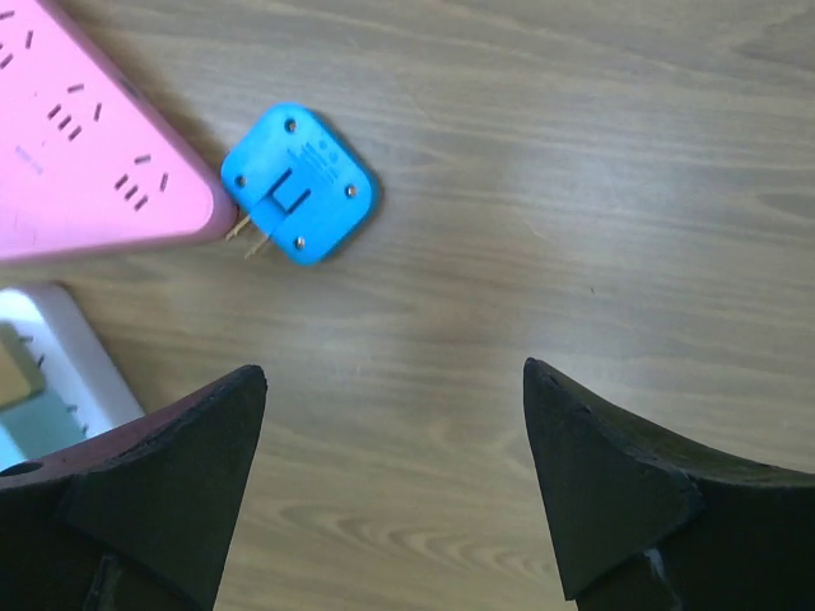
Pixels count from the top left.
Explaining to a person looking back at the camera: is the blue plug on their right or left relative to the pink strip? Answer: left
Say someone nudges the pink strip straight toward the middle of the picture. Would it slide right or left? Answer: right
